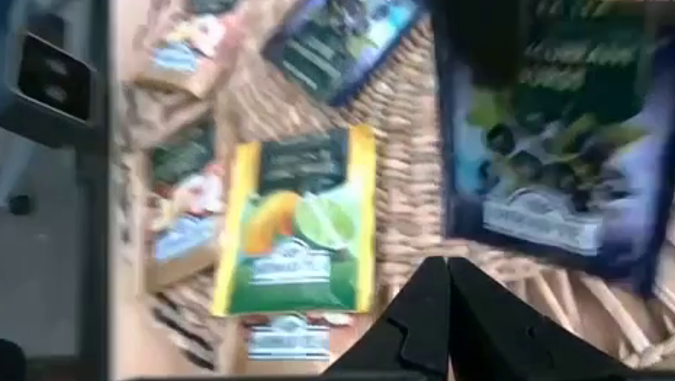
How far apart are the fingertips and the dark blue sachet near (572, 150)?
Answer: 2 inches
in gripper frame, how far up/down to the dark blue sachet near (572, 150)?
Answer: up by 1 inch
